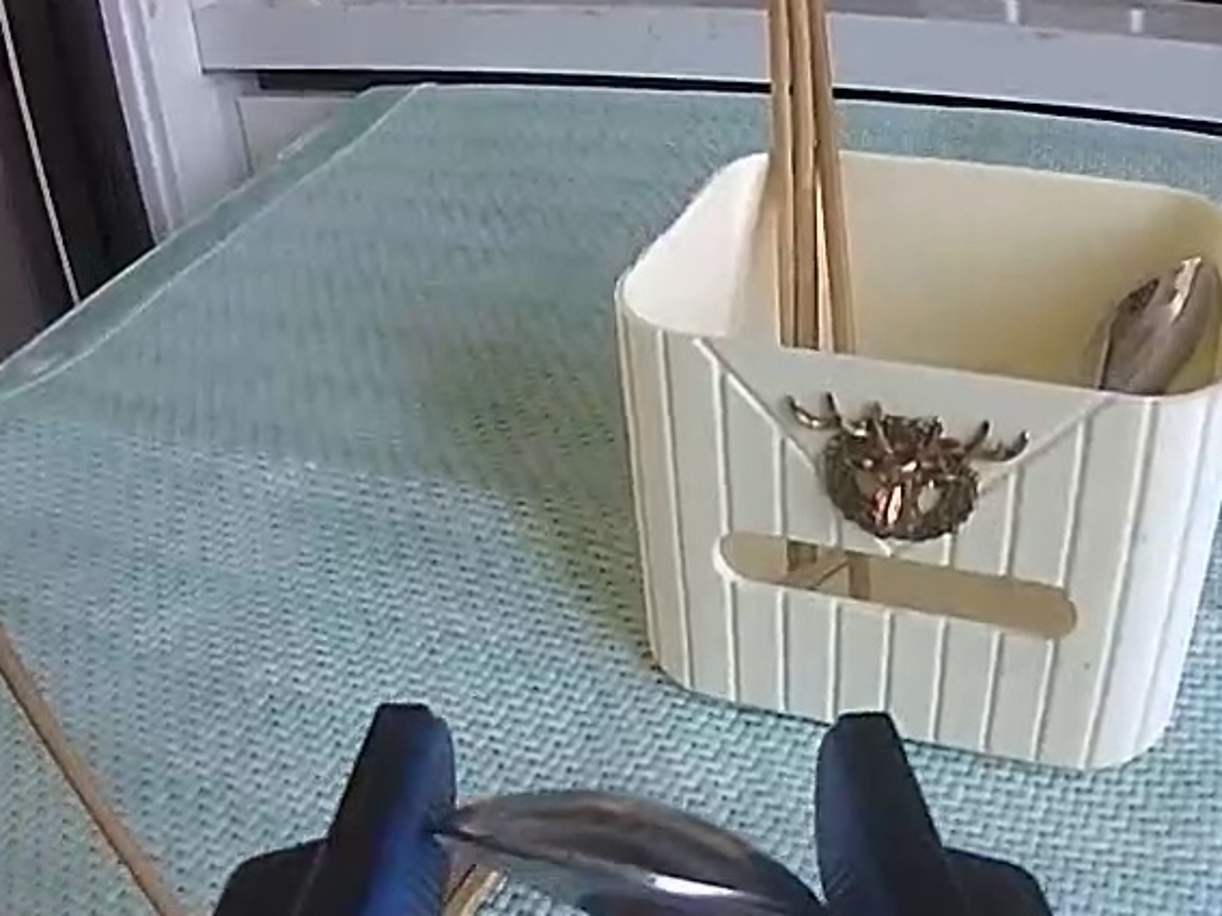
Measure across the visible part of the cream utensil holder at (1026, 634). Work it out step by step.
Physical span ≈ 15.2 cm
Opposite edges: (625, 409), (1220, 492)
Span in the image = √((1220 - 625)² + (492 - 409)²) = 601 px
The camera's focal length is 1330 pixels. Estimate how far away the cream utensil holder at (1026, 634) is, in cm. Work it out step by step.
Depth = focal length × physical span / span in the image = 1330 × 15.2 / 601 = 33.6 cm
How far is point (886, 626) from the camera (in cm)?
34.7
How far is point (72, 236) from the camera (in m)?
1.010
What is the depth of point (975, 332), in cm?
41.9
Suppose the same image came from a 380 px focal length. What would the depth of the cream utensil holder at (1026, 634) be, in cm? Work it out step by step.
Depth = focal length × physical span / span in the image = 380 × 15.2 / 601 = 9.6 cm
